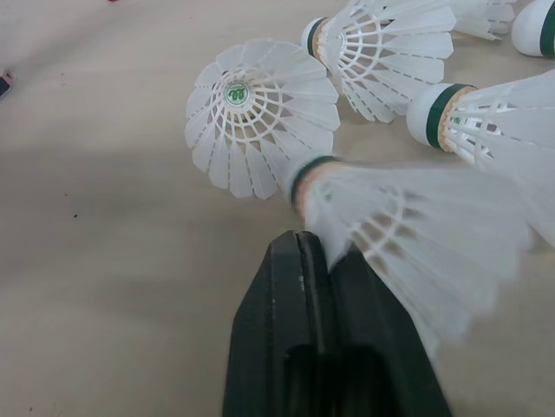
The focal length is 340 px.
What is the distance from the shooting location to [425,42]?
0.545 ft

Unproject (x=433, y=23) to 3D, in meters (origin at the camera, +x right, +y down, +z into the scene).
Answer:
(0.075, -0.092, 0.164)

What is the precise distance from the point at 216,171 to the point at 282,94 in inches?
1.81

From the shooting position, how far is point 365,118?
18.1 centimetres

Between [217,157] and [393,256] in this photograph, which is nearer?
[393,256]

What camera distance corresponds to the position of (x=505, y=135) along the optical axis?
12.4cm

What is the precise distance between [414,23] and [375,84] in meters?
0.03

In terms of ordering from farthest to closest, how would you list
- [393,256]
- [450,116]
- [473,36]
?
1. [473,36]
2. [450,116]
3. [393,256]

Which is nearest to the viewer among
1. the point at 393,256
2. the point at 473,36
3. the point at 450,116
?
the point at 393,256

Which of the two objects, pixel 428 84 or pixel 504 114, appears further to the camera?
pixel 428 84

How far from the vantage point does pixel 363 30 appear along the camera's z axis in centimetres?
17.4

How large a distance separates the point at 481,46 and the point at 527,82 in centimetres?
8.5

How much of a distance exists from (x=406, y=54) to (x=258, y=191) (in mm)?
103

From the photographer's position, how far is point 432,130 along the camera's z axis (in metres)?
0.14

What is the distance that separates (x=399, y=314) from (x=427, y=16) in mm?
161

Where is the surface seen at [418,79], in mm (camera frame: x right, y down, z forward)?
(69, -65, 168)

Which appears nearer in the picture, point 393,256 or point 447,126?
point 393,256

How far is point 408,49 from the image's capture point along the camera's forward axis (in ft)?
0.55

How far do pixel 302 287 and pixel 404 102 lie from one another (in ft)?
0.45

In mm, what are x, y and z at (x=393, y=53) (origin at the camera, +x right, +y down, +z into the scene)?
(58, -80, 171)

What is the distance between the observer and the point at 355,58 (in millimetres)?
176

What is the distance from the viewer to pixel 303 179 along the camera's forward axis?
13.5cm

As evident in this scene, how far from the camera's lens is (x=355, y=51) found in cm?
17.6
